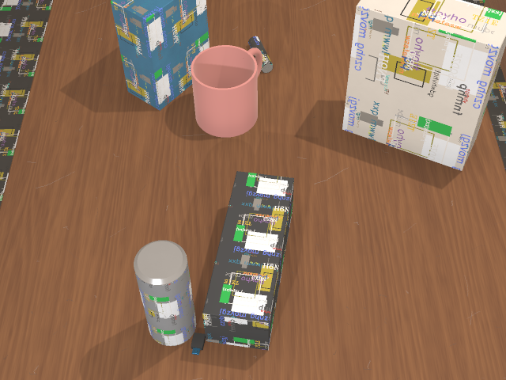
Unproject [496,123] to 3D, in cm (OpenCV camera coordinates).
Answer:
(68.3, -18.5, 211.5)

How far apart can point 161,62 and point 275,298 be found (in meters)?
0.369

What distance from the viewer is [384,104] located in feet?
3.160

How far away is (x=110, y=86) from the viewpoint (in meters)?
1.095

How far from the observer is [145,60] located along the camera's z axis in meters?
1.001

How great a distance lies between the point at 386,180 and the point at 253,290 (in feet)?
0.896

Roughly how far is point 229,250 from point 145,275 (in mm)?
130

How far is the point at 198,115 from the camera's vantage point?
102.3 cm

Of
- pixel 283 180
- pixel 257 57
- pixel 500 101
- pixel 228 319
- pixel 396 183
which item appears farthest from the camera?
pixel 500 101

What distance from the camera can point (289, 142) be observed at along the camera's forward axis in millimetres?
1021

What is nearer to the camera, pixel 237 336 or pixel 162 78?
pixel 237 336

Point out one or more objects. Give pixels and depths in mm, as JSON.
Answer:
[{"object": "box", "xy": [249, 261], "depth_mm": 825}]

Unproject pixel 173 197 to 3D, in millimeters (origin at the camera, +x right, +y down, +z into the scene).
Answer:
(-102, 10, 963)

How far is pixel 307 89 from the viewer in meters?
1.086

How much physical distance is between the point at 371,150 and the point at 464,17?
0.225 metres

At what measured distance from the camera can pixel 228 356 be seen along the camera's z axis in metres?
0.822

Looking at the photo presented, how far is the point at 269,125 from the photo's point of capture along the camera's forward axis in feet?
3.417
